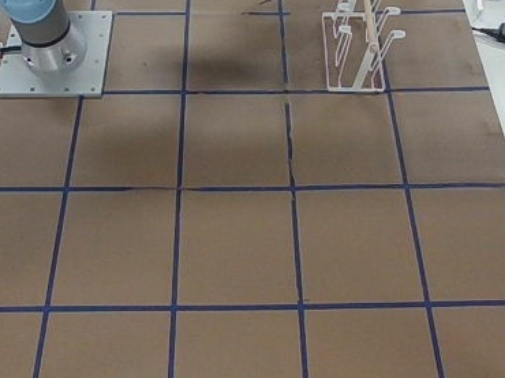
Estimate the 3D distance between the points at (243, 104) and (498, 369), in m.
0.702
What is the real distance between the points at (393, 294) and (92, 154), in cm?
67.6
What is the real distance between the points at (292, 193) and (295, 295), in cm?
20.5
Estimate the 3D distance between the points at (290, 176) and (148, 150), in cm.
31.4
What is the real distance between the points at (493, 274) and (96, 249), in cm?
77.2
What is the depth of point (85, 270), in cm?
97.9
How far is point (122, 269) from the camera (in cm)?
97.8
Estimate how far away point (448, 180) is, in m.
1.056
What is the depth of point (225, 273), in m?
0.972
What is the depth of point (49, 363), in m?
0.896
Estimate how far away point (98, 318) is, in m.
0.934
